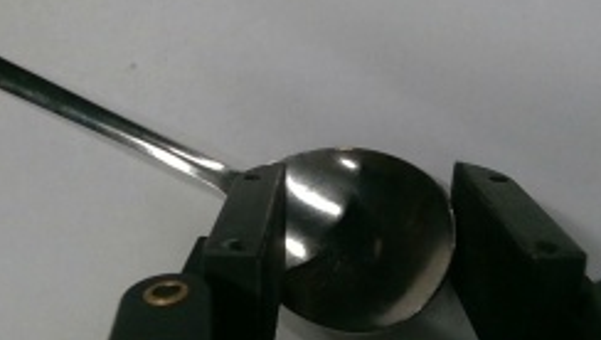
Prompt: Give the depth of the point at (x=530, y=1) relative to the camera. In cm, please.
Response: 12.7 cm

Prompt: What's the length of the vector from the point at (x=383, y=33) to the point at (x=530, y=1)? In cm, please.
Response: 3.6 cm

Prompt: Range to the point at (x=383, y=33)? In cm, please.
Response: 13.2 cm

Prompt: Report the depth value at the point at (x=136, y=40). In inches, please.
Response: 5.7 in

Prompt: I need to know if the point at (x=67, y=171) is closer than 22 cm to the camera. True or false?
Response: true

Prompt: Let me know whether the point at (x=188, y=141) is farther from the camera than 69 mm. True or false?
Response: true

